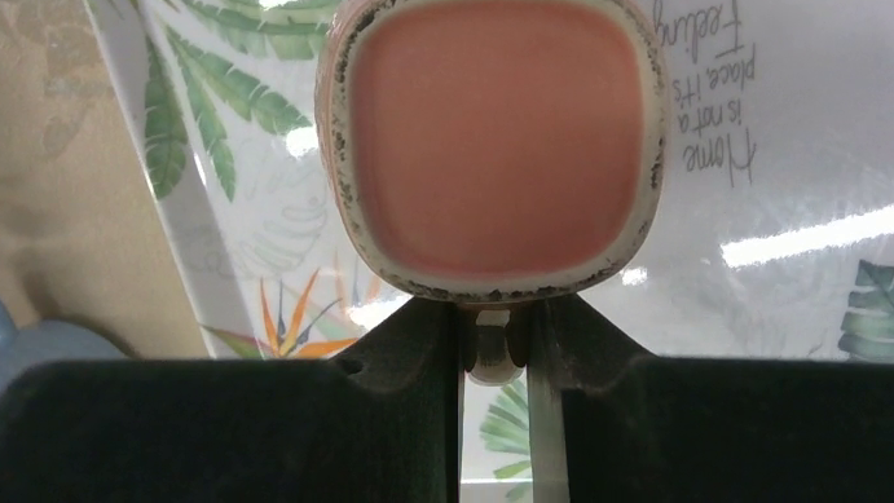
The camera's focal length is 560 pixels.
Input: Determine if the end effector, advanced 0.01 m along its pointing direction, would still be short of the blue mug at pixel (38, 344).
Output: yep
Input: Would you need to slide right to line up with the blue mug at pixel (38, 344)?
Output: nope
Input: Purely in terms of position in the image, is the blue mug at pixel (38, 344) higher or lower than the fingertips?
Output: The blue mug at pixel (38, 344) is lower in the image.
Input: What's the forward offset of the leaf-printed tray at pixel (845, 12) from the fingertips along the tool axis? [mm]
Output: The leaf-printed tray at pixel (845, 12) is 65 mm ahead.
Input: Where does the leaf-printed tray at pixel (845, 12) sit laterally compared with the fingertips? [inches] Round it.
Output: Should be 4 in to the right.
